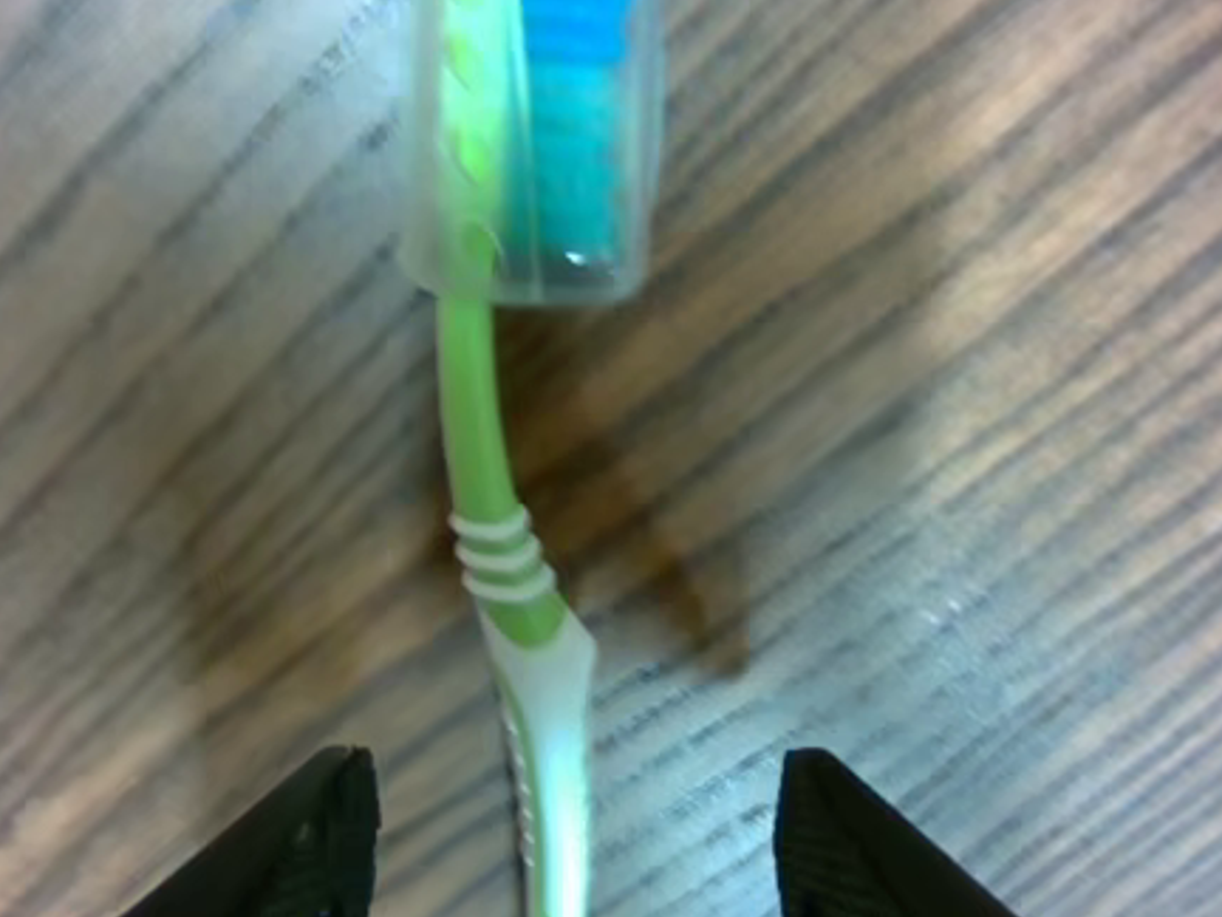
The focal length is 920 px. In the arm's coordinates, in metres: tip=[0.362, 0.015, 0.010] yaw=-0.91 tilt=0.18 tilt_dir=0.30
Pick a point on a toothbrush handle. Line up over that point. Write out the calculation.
Toothbrush handle: pixel (507, 539)
Spot straight below the gripper: (551, 723)
Error right in the picture: about -0.005 m
Error up in the picture: about 0.024 m
Picture right, in the arm's axes = (cos(yaw), sin(yaw)) = (cos(-0.91), sin(-0.91)) = (0.614, -0.790)
Picture up, in the arm's axes = (-sin(yaw), cos(yaw)) = (0.790, 0.614)
Move = error right * picture right + error up * picture up = -0.005 * (0.614, -0.790) + 0.024 * (0.790, 0.614) = (0.016, 0.019) m
Target = tip + move = (0.362, 0.015) + (0.016, 0.019) = (0.378, 0.034) m
Distance to move = sqrt(0.016^2 + 0.019^2) = 0.025 m
Already lined up (within 0.02 m)? 0.025 >= 0.02, so no
